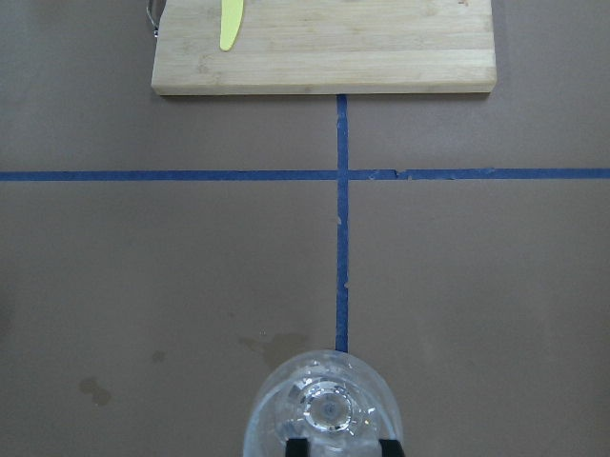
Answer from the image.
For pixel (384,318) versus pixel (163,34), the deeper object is pixel (163,34).
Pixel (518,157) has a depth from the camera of 405 mm.
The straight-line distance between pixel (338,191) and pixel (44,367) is 310 mm.
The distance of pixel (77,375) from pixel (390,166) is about 339 mm.
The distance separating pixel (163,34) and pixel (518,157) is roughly 368 mm.
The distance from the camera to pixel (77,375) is 389 mm.
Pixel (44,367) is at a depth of 393 mm.
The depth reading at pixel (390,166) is 413 mm.
